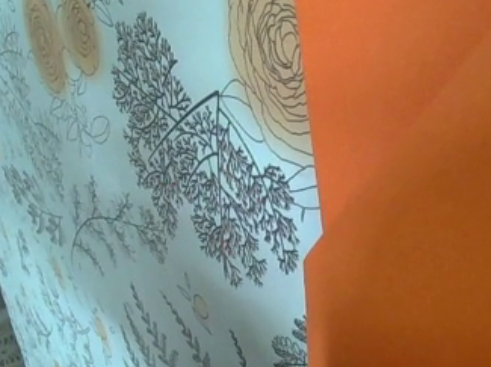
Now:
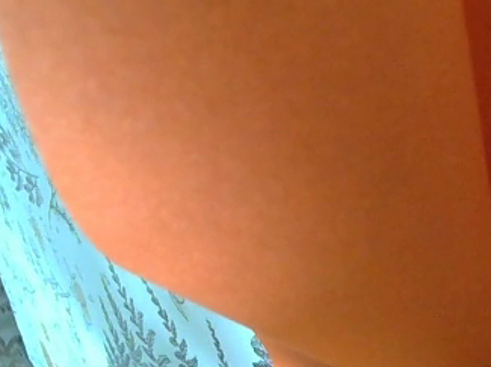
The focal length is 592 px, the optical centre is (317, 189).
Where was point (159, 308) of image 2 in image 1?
[183, 327]
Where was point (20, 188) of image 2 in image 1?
[42, 230]
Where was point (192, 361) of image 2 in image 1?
out of view
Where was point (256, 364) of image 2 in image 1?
[276, 364]
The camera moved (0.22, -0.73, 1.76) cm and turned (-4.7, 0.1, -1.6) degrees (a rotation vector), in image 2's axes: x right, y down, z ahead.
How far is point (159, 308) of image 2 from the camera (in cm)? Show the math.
In image 1: (183, 327)
Lens distortion: small
With the camera's turn undone = (183, 327) rotated by (4.7, -0.1, 1.6) degrees = (181, 273)
Shift in y = 273 - 308 = -35 px
Pixels from centre = 273 - 189 = 84 px
Depth = (focal length · move down - pixels from centre · move ahead) / shift = (592 · (-0.73) - 84 · 1.76) / (-35) = (-432.16 - 147.84) / (-35) = -580 / (-35) = 16.6 cm
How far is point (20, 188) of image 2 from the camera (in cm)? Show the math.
In image 1: (42, 230)
Lens distortion: small
With the camera's turn undone = (42, 230) rotated by (4.7, -0.1, 1.6) degrees = (41, 174)
Shift in x = 41 - 20 = 21 px
Pixels from centre = 41 - 317 = -276 px
Depth = (focal length · move right - pixels from centre · move ahead) / shift = (592 · 0.22 - (-276) · 1.76) / 21 = (130.24 - (-485.76)) / 21 = 616 / 21 = 29.3 cm
